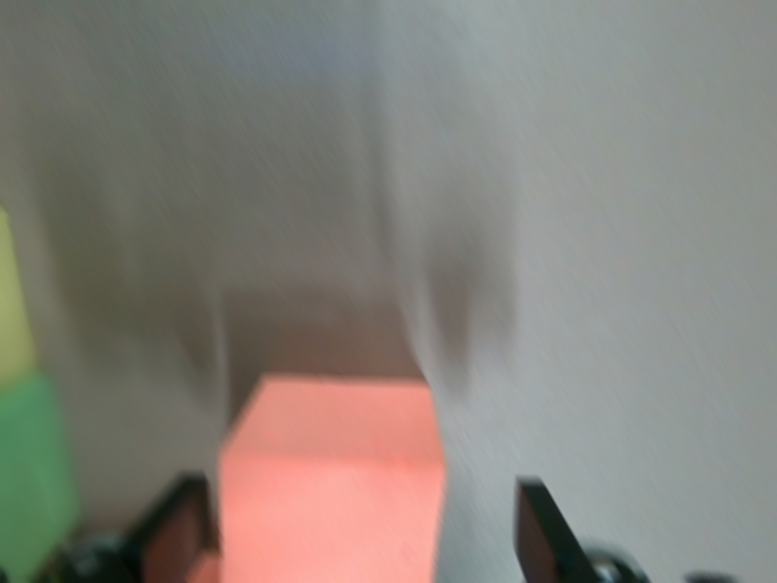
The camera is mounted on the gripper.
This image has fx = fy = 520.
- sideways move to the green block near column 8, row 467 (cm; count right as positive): -11.5
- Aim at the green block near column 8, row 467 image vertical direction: up
